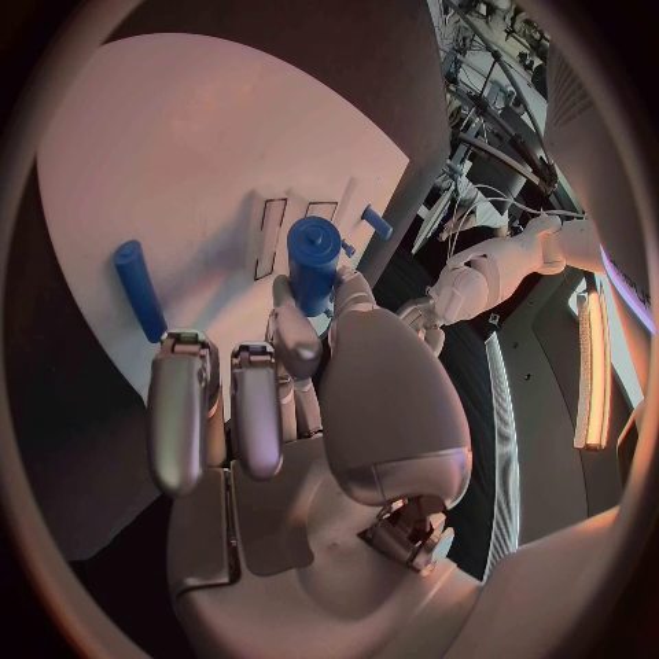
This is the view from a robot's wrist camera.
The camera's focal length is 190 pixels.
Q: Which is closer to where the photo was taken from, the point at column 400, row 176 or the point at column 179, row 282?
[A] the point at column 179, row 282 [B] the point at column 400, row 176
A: A
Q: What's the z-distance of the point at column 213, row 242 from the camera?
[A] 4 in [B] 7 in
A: A
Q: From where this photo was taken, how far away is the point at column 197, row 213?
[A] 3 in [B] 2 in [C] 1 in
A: A
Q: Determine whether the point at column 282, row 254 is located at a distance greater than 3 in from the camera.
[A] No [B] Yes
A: B
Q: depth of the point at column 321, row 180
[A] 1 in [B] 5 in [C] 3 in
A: B
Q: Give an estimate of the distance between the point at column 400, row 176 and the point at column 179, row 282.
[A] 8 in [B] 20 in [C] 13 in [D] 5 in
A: C
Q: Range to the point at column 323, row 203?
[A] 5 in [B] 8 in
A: A
